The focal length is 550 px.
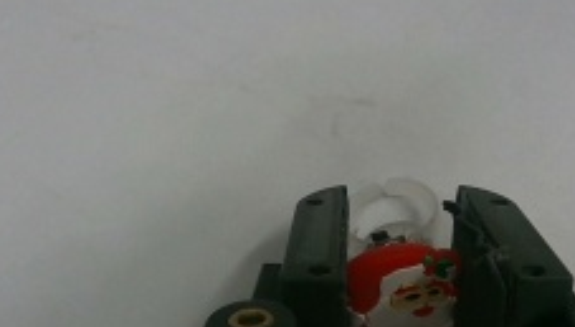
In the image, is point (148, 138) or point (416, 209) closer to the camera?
point (416, 209)

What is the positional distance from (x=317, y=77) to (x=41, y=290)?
0.255ft

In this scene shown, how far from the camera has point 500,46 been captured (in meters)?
0.14

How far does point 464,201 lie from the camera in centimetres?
8.8

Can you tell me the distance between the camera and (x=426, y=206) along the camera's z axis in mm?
103

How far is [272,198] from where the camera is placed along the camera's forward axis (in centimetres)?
12.2

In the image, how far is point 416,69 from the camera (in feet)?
0.45

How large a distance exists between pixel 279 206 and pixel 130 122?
0.139 ft

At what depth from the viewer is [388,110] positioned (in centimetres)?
13.2

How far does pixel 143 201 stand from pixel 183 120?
0.02m

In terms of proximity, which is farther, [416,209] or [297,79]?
[297,79]

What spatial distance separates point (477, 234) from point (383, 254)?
1.4 cm

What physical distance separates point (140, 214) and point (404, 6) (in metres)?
0.09

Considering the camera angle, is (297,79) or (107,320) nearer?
(107,320)

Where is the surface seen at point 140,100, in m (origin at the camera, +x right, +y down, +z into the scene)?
(-0.035, -0.015, 0.139)

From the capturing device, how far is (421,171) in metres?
0.12

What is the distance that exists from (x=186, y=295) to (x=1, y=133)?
6.2cm

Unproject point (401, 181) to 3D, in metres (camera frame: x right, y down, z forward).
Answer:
(0.025, 0.004, 0.119)

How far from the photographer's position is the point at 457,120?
12.9cm

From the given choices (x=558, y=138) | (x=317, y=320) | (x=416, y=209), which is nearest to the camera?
(x=317, y=320)

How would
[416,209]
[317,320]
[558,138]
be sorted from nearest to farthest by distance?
1. [317,320]
2. [416,209]
3. [558,138]

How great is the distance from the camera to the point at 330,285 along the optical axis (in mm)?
68

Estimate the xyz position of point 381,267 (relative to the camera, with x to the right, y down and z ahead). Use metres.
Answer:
(0.014, 0.016, 0.082)
